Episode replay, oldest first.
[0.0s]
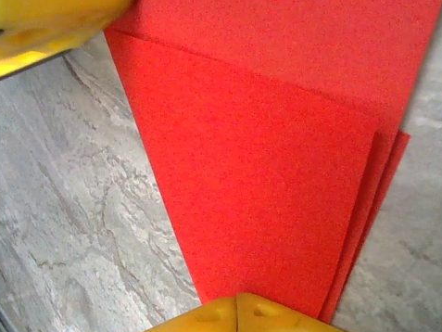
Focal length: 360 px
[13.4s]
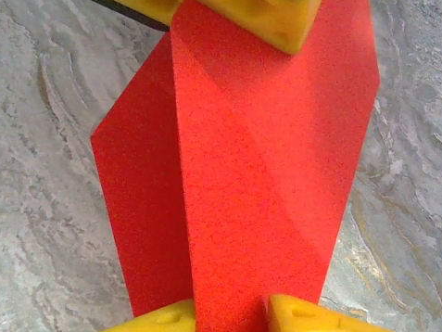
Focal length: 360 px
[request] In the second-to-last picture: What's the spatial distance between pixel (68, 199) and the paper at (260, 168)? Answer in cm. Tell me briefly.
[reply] Best guess: 10.7 cm.
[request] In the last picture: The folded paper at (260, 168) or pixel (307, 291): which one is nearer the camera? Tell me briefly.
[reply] The folded paper at (260, 168) sits closer.
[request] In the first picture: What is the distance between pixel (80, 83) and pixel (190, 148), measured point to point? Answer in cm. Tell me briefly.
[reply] My estimate is 6.2 cm.
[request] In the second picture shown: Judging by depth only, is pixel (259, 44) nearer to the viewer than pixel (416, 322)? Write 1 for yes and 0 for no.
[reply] 1
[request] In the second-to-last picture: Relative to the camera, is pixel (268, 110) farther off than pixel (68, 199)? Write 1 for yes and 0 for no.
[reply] 0
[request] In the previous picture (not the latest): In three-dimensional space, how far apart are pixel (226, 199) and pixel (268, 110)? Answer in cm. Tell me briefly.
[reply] Close to 2.6 cm.
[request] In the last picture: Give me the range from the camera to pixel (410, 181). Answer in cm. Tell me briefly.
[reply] The depth is 16.3 cm.
